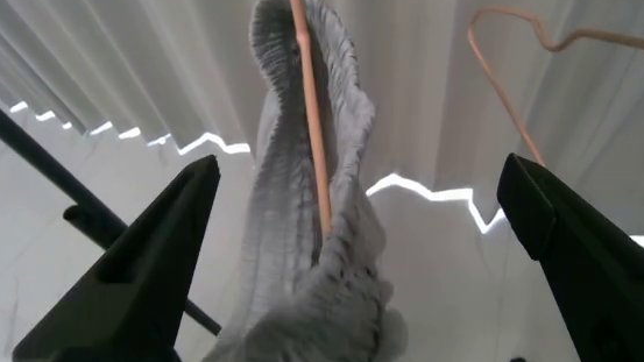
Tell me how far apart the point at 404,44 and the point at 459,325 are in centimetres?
76.8

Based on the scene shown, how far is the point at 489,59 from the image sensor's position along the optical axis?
2.691 ft

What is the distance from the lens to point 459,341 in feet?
3.35

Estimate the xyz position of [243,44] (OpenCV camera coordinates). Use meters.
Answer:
(-0.221, -0.388, 1.071)

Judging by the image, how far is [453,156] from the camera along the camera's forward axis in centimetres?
111.6

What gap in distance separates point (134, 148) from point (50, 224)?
1.386 feet

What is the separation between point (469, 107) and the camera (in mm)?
950

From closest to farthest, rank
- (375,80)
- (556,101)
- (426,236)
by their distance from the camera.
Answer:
(556,101) → (375,80) → (426,236)

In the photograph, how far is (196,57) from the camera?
1204 mm

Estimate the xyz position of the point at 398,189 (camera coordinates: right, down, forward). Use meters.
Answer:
(0.269, 0.028, 1.312)

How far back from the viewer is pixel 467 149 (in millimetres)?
1074

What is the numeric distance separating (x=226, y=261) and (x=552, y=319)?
38.89 inches

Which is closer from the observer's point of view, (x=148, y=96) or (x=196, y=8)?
(x=196, y=8)

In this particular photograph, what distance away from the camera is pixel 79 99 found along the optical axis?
159.5 cm

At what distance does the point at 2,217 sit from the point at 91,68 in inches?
27.34

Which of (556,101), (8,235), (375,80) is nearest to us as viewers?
(556,101)

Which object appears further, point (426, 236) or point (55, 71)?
point (55, 71)

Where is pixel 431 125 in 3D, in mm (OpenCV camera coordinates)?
(308, -158, 1053)

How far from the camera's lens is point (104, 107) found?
5.225 ft

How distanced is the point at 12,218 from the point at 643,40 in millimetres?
2017

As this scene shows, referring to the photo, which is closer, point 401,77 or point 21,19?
point 401,77

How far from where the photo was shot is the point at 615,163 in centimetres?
92.3

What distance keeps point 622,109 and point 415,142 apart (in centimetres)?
51.0
